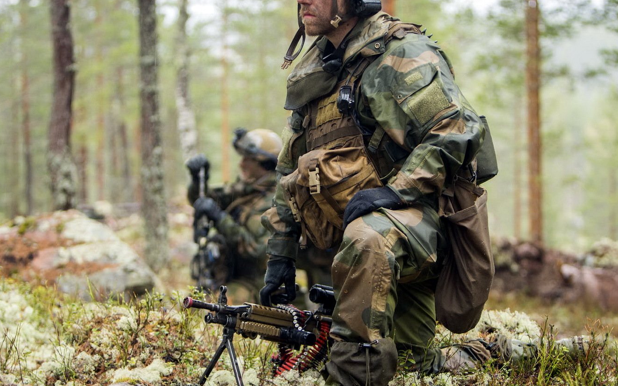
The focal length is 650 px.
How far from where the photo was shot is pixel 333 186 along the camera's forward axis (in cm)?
358

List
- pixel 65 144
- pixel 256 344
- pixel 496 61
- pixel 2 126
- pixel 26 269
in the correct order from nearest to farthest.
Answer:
pixel 256 344
pixel 26 269
pixel 65 144
pixel 496 61
pixel 2 126

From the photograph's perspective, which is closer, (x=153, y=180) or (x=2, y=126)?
(x=153, y=180)

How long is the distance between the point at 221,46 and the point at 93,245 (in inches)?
801

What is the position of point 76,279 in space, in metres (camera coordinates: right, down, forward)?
(-2.47, 0.91, 6.85)

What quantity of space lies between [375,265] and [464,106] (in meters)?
1.01

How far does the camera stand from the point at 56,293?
5.37 m

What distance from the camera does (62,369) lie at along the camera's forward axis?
3914 mm

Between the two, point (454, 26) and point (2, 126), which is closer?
point (454, 26)

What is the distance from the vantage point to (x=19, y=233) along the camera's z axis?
7518 millimetres

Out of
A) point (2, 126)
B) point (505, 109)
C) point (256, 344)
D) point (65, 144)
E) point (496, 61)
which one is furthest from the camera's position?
point (2, 126)

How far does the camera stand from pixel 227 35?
1059 inches

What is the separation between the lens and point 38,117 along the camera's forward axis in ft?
102

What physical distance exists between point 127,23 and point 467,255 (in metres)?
22.6

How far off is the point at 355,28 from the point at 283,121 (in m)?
25.1

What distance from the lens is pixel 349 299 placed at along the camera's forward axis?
3.23m

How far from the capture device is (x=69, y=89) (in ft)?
33.4

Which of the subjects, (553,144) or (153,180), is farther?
(553,144)

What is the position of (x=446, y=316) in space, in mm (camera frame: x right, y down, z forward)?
(750, 674, 3524)

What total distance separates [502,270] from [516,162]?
24.1m

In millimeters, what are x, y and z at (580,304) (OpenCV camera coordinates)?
(4764, 1962, 11377)

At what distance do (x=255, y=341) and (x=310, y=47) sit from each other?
6.78 feet

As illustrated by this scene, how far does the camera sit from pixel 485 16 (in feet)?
58.0
